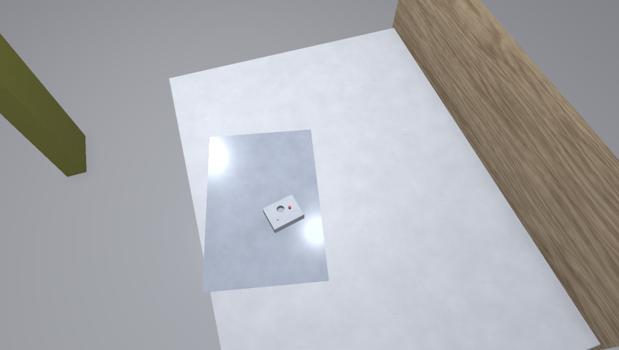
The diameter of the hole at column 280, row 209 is 2.1 cm.
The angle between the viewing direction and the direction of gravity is 31 deg.
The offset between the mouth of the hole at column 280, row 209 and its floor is 1.5 cm.
